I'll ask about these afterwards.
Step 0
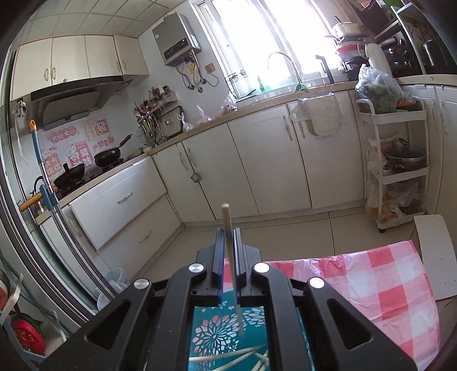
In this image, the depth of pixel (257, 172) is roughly one hundred seven centimetres.
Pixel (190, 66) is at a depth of one hundred thirty-four centimetres.
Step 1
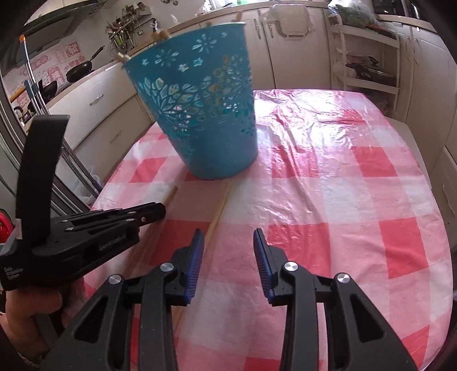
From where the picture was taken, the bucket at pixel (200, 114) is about fourteen centimetres away.
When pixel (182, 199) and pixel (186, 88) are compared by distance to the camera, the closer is pixel (186, 88).
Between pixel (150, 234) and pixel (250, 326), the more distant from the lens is pixel (150, 234).
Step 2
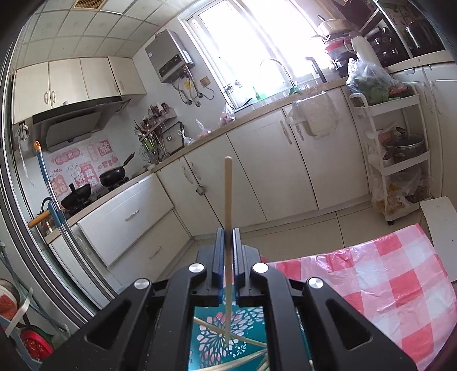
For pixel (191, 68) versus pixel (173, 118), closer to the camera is pixel (191, 68).
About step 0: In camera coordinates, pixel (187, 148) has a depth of one hundred seventeen centimetres.
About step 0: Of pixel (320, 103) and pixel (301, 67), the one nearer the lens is pixel (320, 103).
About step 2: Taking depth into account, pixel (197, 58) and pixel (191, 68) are twelve centimetres apart.
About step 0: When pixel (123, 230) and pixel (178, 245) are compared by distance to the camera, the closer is pixel (123, 230).
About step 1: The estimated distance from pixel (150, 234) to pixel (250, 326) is fourteen centimetres.
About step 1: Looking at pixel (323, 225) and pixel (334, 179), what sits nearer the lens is pixel (323, 225).
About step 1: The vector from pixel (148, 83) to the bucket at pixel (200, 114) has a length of five centimetres.
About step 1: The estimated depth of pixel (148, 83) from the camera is eleven centimetres.
